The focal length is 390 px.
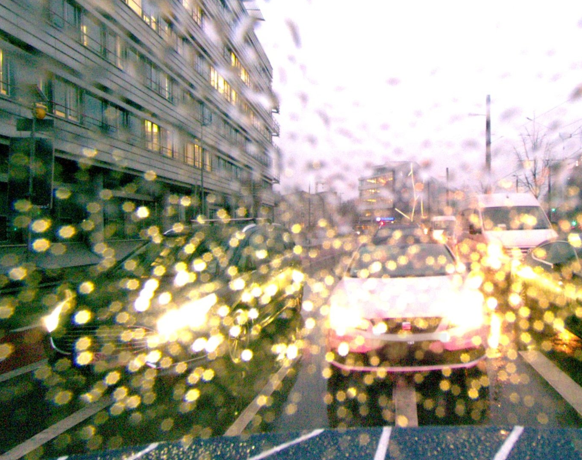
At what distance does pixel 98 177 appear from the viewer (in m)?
19.6

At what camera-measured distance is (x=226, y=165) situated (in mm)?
34347

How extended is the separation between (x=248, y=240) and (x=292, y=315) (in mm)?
1977

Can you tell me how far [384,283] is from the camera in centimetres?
573

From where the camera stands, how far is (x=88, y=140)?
18.3m

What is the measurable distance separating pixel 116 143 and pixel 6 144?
534 cm

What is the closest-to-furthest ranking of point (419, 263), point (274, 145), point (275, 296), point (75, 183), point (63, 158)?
1. point (419, 263)
2. point (275, 296)
3. point (63, 158)
4. point (75, 183)
5. point (274, 145)

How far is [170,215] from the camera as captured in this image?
84.1 ft

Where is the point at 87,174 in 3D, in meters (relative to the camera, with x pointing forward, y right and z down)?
(19.48, -8.25, -2.37)

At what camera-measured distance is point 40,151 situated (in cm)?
1287

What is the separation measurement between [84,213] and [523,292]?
1890 cm

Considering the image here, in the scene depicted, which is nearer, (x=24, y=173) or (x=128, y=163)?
(x=24, y=173)

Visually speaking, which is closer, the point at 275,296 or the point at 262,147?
the point at 275,296

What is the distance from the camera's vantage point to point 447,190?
49.8 m

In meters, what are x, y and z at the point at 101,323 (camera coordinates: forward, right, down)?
(4.16, -1.65, 0.87)

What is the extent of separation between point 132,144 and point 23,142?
28.2ft

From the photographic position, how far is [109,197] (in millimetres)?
21562

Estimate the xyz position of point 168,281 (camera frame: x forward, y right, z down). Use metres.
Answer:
(6.54, -1.72, 0.78)

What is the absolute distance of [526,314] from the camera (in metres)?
5.44

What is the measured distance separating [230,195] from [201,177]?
20.1ft

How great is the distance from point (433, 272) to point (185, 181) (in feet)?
72.4

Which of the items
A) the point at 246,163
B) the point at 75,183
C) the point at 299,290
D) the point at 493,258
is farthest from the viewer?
the point at 246,163
